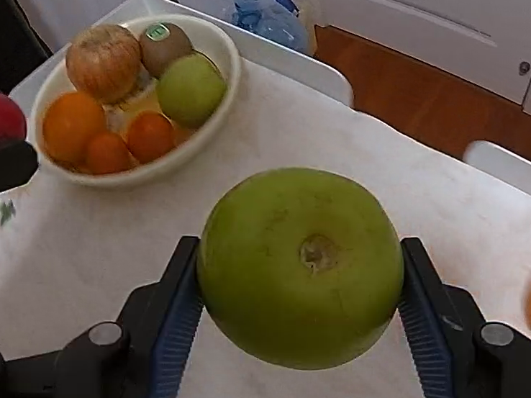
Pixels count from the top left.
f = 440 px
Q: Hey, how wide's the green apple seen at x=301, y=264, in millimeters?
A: About 47 millimeters.
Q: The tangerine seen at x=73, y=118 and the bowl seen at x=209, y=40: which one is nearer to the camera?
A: The tangerine.
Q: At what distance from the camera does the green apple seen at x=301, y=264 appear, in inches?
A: About 3.5 inches.
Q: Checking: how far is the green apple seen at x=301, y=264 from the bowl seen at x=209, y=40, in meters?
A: About 0.344 meters.
